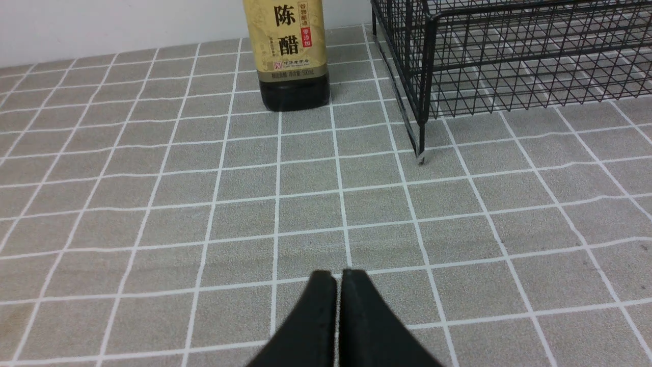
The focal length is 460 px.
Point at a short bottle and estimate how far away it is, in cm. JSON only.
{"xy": [283, 21], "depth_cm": 37.3}
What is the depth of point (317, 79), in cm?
41.6
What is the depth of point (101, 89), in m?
0.491
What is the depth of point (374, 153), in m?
0.382
